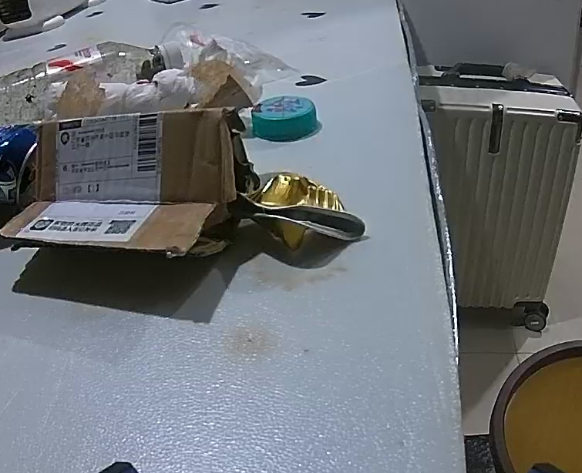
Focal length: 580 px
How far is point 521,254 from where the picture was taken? Approximately 1127 mm
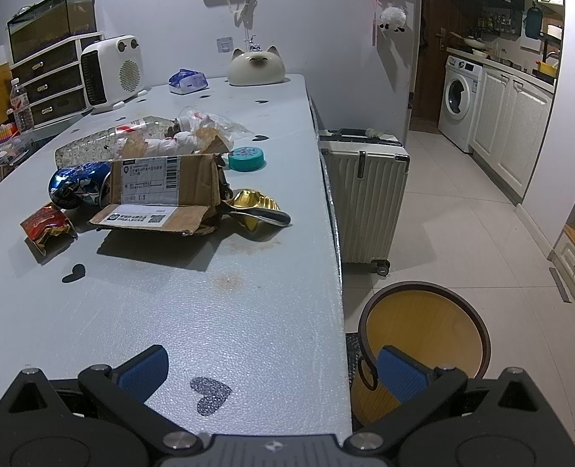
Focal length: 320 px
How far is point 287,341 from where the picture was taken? Approximately 206 mm
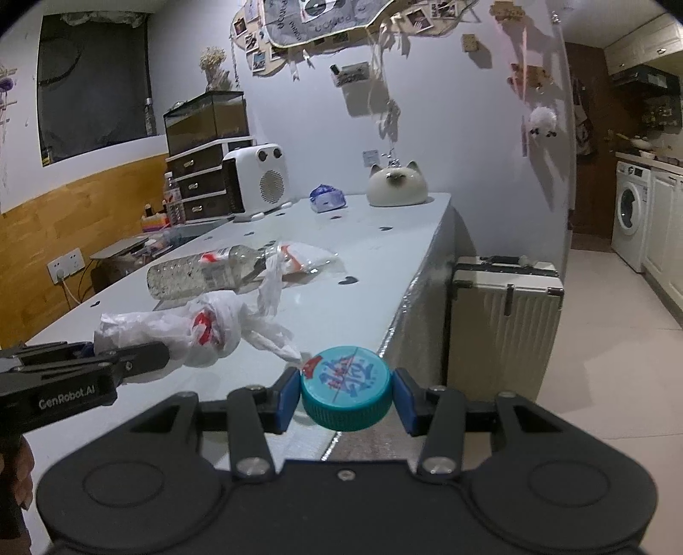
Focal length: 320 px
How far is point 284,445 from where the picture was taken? Approximately 212 mm
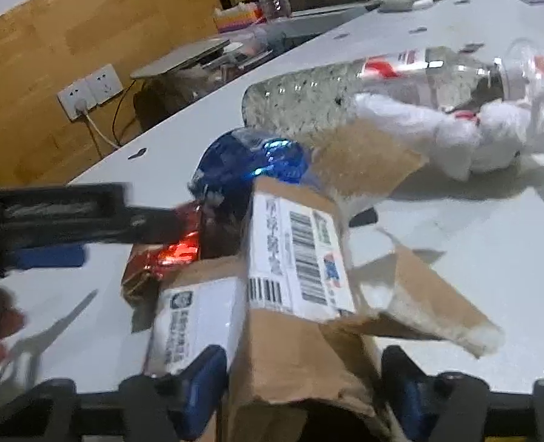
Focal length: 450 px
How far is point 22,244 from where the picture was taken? Approximately 168 mm
